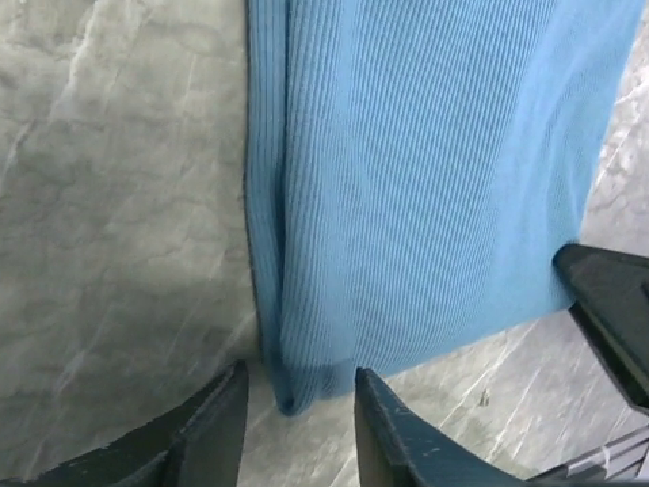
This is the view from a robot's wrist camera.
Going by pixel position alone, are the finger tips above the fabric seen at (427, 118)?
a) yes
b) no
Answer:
b
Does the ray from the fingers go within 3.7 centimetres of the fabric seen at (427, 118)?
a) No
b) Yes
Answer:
a
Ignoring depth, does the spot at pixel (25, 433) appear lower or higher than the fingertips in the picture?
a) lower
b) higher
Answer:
a
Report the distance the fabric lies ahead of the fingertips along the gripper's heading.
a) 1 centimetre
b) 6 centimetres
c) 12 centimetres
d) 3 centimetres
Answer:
b
